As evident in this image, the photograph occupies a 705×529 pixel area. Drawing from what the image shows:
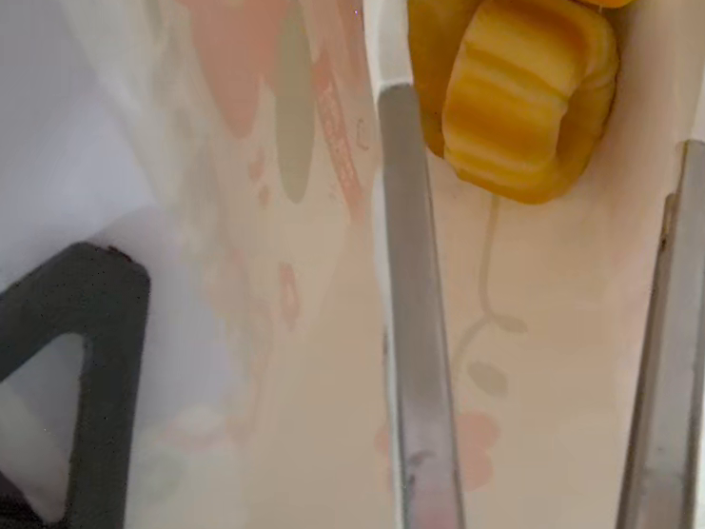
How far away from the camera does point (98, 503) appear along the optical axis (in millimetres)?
154

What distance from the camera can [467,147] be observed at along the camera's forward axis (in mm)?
213

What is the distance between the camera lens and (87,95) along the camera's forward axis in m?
0.14

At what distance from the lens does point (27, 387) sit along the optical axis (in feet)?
0.49

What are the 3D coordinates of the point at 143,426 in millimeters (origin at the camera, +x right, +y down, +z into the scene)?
(-46, 37, 170)

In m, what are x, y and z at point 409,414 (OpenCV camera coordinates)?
(0.009, 0.020, 0.091)

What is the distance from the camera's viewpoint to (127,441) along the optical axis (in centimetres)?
15.5

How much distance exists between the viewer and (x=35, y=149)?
13.6cm

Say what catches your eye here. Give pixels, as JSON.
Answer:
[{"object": "glossy yellow ring-shaped fake bread", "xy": [527, 91]}]

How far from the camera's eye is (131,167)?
0.474ft

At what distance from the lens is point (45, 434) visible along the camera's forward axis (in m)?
0.16
